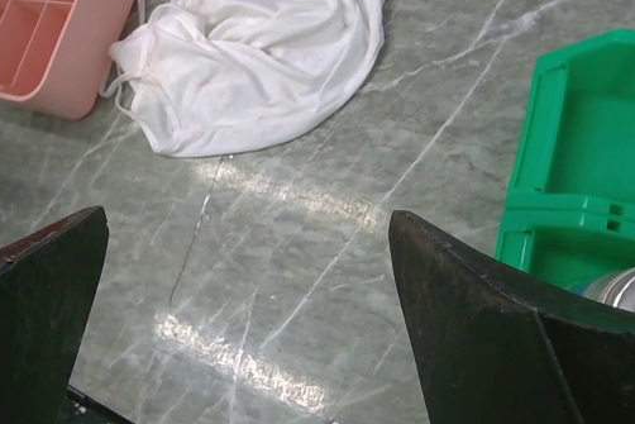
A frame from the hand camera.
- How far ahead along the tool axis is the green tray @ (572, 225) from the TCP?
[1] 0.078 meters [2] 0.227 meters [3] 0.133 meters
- [1]
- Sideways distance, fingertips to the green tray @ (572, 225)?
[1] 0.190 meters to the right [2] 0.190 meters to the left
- [1]
